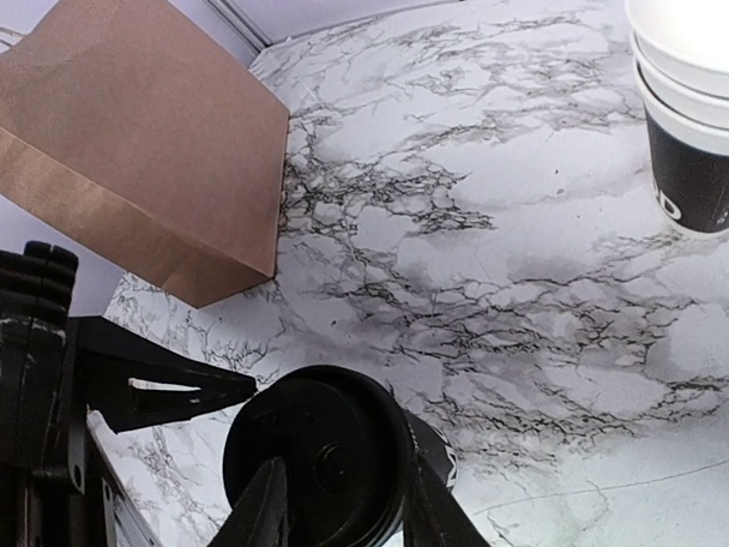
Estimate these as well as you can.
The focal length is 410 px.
In tool coordinates, the vertical delta from the gripper's pointing axis to the small black paper cup at pixel 692,154 is 7 centimetres up.
In this image, the small black paper cup at pixel 692,154 sits on the gripper's right.
In the pointing direction, the distance still to close between the jaws and the small black paper cup at pixel 692,154 is 8 centimetres.
